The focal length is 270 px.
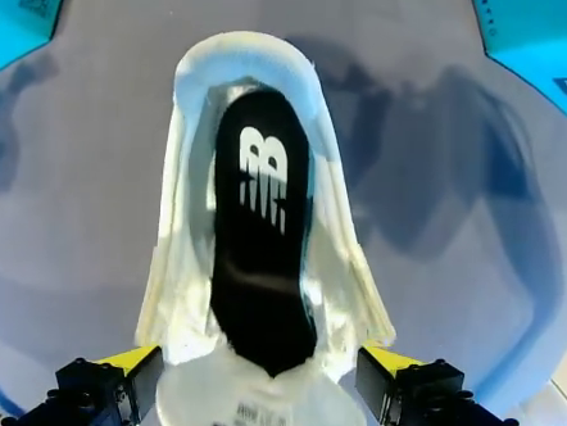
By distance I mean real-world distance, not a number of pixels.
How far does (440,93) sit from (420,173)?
7.7cm

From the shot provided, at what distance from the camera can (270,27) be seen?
165 mm

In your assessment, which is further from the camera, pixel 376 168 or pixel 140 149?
pixel 376 168

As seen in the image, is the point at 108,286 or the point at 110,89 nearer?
the point at 110,89

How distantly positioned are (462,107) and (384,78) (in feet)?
0.275

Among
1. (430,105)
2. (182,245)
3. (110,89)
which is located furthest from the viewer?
(430,105)

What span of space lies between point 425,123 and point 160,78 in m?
0.205

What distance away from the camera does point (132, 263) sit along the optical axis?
7.57 inches

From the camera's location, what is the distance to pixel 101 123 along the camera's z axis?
166 mm

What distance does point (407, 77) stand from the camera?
0.183 meters

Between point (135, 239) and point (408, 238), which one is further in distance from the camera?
point (408, 238)

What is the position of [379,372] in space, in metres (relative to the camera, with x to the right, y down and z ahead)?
(0.037, 0.057, 0.082)

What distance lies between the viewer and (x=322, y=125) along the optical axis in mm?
92

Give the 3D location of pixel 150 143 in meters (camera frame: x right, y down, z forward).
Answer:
(-0.094, -0.054, 0.175)

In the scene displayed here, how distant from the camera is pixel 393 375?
74 mm

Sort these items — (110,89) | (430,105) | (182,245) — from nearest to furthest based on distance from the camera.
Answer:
(182,245)
(110,89)
(430,105)

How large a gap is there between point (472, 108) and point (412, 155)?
0.300 ft

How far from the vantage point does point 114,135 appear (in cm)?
16.9

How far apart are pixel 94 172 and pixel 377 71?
0.760ft

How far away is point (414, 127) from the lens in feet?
0.632

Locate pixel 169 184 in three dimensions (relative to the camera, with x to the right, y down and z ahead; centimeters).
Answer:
(-4.7, -1.3, 10.5)

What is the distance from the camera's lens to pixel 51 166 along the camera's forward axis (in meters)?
0.165

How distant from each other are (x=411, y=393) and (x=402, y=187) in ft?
0.550
